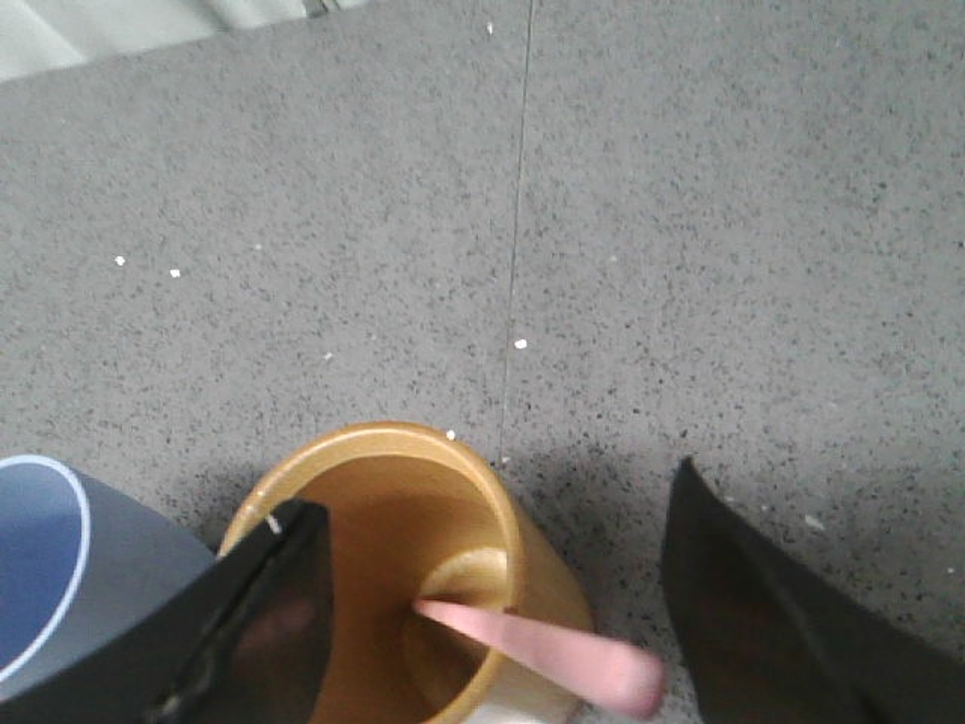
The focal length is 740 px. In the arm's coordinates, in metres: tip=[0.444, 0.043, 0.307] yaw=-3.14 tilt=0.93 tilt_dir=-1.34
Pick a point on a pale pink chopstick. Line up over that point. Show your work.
Pale pink chopstick: pixel (611, 674)
Going straight down, the gripper lands at: (653, 686)
Offset right in the image ≈ 0.018 m, ignoring height (the point only appears left of the landing spot because of the viewpoint)
Offset up in the image ≈ -0.021 m
Image right, in the arm's axes = (cos(yaw), sin(yaw)) = (cos(-3.14), sin(-3.14)) = (-1.000, -0.002)
Image up, in the arm's axes = (-sin(yaw), cos(yaw)) = (0.002, -1.000)
Move = offset right × image right + offset up × image up = 0.018 × (-1.000, -0.002) + (-0.021) × (0.002, -1.000) = (-0.018, 0.021) m
New position = tip + move = (0.444, 0.043) + (-0.018, 0.021) = (0.426, 0.064) m
Length of the move = √((-0.018)² + 0.021²) = 0.028 m
Lined up before the move (within 0.02 m)? 0.028 ≥ 0.02, so no
